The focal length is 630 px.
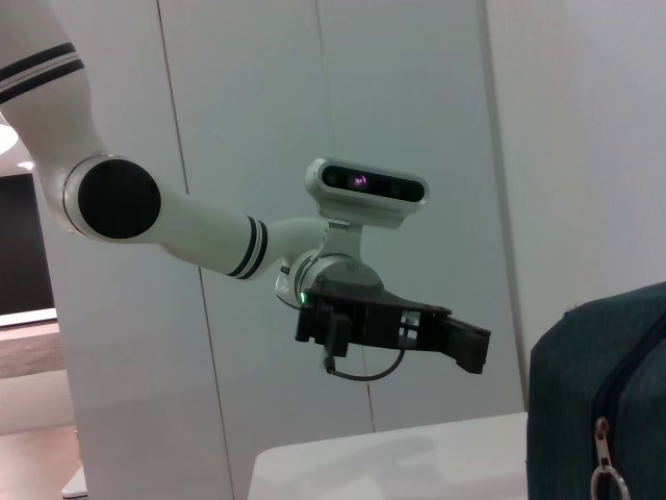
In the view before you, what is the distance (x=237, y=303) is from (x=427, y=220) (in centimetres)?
50.4

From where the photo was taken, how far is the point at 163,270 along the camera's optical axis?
1.555 metres

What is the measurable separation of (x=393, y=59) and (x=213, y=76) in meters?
0.425

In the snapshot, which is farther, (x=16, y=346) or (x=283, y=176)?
(x=16, y=346)

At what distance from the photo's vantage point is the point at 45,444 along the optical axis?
3.075 meters

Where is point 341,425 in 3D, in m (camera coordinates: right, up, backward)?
(0.004, -0.424, -1.557)

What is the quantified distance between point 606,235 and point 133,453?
123.5 centimetres

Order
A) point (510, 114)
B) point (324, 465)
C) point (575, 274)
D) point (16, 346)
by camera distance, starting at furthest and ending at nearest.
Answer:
point (16, 346) > point (510, 114) > point (575, 274) > point (324, 465)

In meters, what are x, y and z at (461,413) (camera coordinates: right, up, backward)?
(0.290, -0.382, -1.513)

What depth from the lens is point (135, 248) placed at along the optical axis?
1551 millimetres

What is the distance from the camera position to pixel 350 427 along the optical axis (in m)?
1.556

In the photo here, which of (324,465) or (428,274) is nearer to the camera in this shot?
(324,465)

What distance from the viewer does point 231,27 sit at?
1487 mm

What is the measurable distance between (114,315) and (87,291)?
89 mm

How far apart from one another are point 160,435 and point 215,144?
74.0 centimetres

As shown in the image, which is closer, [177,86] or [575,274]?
[575,274]

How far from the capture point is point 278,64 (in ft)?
4.871

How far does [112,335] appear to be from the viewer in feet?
5.180

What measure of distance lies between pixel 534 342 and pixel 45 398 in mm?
3187

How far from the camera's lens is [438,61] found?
4.770ft

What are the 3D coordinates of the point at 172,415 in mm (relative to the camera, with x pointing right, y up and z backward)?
(-420, -405, -1586)

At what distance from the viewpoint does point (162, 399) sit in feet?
5.197

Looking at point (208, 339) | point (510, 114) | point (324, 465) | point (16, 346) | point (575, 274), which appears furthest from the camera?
point (16, 346)
